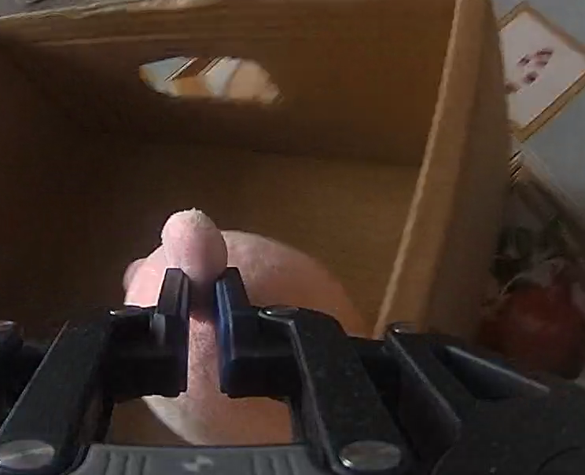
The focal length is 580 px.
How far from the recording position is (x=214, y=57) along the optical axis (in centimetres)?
27.6

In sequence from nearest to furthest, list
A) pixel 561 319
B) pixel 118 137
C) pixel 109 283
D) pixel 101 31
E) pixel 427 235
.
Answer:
pixel 427 235
pixel 561 319
pixel 101 31
pixel 109 283
pixel 118 137

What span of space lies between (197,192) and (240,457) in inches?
11.28

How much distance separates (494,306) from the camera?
0.864ft

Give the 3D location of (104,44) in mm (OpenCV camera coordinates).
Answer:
(-101, -105, 296)

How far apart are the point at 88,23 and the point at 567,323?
283 mm

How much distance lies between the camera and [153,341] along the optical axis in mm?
93

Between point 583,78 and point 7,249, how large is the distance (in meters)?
0.37

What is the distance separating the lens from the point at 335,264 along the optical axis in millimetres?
288

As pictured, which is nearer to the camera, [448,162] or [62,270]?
[448,162]

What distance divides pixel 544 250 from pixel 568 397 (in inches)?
8.36

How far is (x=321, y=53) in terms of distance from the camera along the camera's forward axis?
0.798 ft

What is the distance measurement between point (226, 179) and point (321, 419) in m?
0.28

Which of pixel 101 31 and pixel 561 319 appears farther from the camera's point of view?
pixel 101 31

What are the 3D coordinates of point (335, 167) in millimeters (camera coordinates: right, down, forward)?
(23, -37, 311)

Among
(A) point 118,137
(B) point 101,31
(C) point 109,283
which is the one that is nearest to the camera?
(B) point 101,31

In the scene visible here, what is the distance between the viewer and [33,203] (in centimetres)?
36.6

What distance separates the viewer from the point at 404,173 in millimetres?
293

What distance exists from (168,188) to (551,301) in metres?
0.23

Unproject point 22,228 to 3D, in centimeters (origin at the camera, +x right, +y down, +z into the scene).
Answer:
(-17.7, -0.2, 36.1)

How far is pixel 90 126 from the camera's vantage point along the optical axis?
0.39 meters

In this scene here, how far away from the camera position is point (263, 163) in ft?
1.08

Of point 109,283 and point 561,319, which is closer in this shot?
point 561,319
